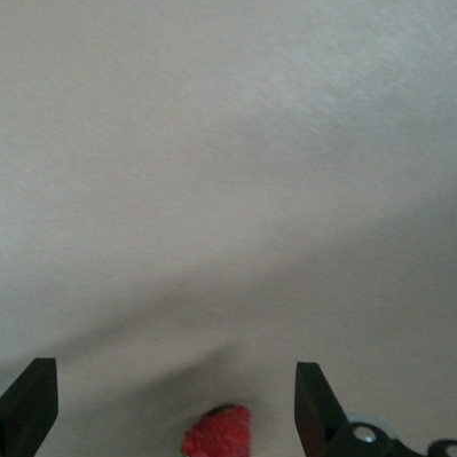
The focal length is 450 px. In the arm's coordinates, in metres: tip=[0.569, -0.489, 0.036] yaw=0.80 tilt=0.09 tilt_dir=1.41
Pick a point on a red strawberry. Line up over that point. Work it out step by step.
Red strawberry: pixel (217, 446)
Where the gripper would land: (175, 355)
Error right in the image ≈ 0.016 m
Error up in the image ≈ -0.033 m
Image right, in the arm's axes = (cos(yaw), sin(yaw)) = (cos(0.80), sin(0.80)) = (0.697, 0.717)
Image up, in the arm's axes = (-sin(yaw), cos(yaw)) = (-0.717, 0.697)
Move = error right · image right + error up · image up = 0.016 · (0.697, 0.717) + (-0.033) · (-0.717, 0.697) = (0.035, -0.012) m
Target = tip + move = (0.569, -0.489) + (0.035, -0.012) = (0.604, -0.501) m
Distance to move = √(0.035² + (-0.012)²) = 0.037 m
Lined up already (within 0.02 m)? 0.037 ≥ 0.02, so no
